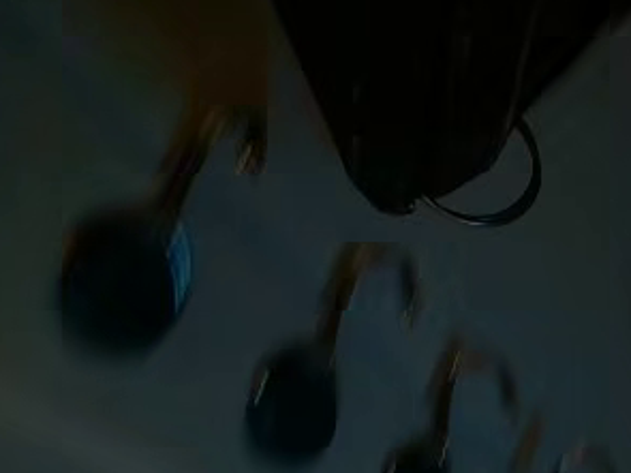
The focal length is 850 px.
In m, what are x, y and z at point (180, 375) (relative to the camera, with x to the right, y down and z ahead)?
(-0.022, 0.023, 0.137)

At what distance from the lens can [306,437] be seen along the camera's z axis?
0.155 m

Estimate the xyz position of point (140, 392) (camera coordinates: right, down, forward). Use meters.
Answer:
(-0.027, 0.024, 0.132)

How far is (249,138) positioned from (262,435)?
0.169 ft

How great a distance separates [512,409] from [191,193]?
0.341 ft

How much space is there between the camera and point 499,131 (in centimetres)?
8.9

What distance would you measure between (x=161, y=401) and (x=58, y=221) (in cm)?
3.3

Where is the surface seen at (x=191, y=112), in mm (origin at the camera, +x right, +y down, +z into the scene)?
(-19, -19, 136)

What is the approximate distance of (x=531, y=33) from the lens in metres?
0.075

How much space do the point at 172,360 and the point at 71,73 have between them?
4.6cm

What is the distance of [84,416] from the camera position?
0.413 feet

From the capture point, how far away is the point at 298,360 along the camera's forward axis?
154mm

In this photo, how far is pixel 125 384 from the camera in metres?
0.130

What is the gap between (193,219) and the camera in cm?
13.7

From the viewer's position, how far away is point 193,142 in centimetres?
13.6

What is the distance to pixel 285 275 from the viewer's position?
0.495 ft

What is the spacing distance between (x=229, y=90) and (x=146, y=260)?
0.031 meters
